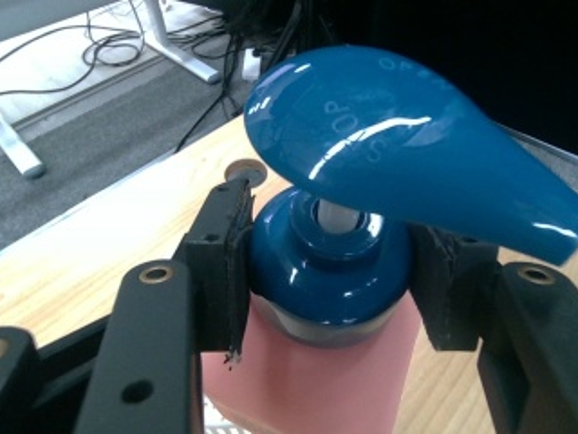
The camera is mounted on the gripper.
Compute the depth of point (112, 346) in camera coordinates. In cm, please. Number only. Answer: 5.7
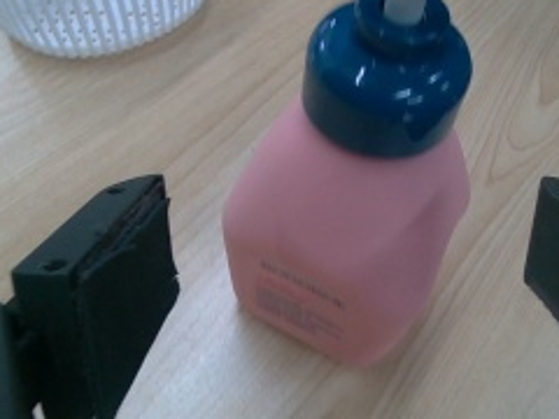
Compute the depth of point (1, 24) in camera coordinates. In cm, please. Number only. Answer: 27.5
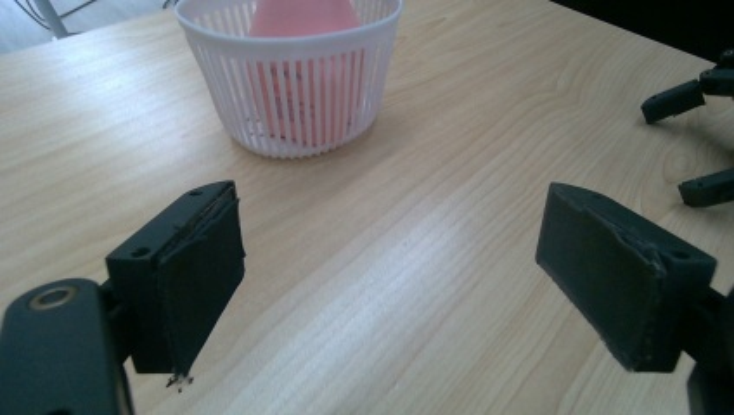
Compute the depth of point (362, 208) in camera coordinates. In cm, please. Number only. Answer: 25.4
